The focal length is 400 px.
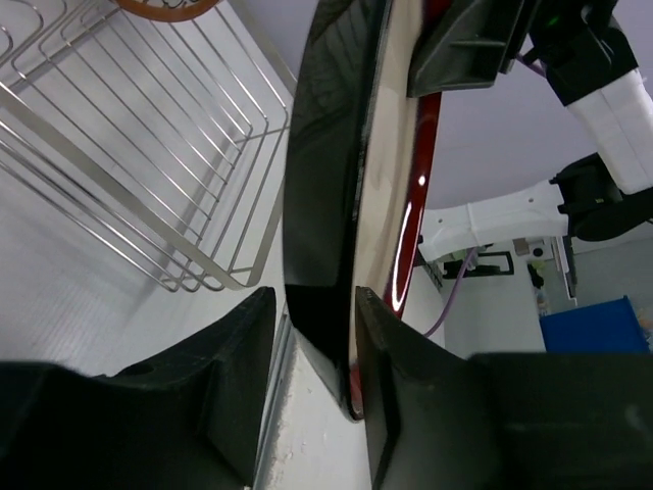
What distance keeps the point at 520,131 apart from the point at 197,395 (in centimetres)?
84.6

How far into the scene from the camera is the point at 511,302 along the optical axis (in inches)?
94.72

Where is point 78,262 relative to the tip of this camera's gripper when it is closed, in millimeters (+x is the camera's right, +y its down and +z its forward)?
(-199, -6, 172)

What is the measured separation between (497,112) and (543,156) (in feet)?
0.507

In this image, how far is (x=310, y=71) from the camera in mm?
100

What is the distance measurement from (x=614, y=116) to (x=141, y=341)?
1.557 feet

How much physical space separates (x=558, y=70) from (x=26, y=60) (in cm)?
43.3

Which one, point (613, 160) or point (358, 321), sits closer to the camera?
point (358, 321)

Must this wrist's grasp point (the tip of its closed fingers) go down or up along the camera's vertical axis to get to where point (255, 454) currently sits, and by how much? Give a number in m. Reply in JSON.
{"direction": "down", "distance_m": 0.042}

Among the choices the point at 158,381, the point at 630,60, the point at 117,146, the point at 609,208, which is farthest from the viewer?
the point at 609,208

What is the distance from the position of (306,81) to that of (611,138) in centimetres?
40.5

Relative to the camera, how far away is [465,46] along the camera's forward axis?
0.207 meters

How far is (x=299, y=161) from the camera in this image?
97mm

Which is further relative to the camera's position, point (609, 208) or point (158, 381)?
point (609, 208)

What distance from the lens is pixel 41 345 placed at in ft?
0.932

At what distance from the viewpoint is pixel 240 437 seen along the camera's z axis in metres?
0.093

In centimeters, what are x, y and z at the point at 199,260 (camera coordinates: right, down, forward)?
(-10.6, 0.9, 32.6)

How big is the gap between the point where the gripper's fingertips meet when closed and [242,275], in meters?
0.353

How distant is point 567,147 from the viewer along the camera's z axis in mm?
788

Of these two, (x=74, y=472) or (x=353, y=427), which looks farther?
(x=353, y=427)

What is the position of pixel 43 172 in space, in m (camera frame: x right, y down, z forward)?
(-0.230, -0.063, 0.317)

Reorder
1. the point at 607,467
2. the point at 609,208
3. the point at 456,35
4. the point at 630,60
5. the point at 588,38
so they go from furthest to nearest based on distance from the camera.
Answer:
1. the point at 609,208
2. the point at 630,60
3. the point at 588,38
4. the point at 456,35
5. the point at 607,467

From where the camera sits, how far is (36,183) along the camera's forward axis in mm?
310

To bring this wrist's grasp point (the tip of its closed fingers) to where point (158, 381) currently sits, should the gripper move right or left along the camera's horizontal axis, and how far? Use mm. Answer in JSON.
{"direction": "left", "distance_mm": 20}

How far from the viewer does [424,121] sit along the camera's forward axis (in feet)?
0.786

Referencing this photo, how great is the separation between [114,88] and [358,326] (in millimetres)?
400

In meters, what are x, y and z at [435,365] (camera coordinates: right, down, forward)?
(0.020, 0.022, 0.074)
